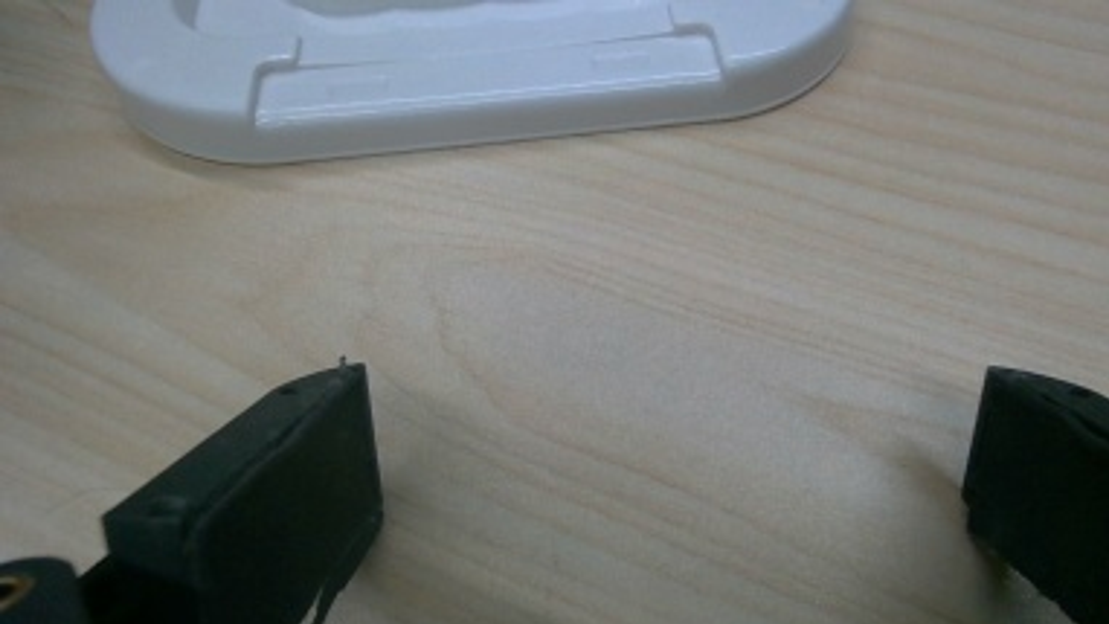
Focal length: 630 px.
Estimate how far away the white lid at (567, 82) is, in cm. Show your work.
Physical size: about 14.3 cm
Endpoints: (114, 82), (817, 82)
Size in pixels = 817 - 114 = 703 px
Distance = focal length * physical size / size in pixels = 630 * 14.3 / 703 = 12.8 cm
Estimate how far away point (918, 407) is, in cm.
10.4
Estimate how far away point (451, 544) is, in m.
0.09
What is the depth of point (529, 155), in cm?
13.0
